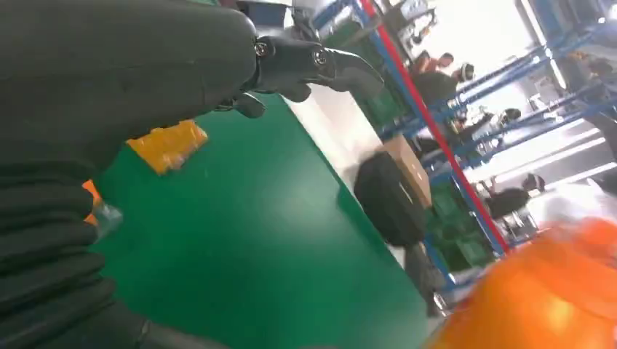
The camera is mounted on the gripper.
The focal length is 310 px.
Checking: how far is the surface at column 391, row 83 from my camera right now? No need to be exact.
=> 226 centimeters
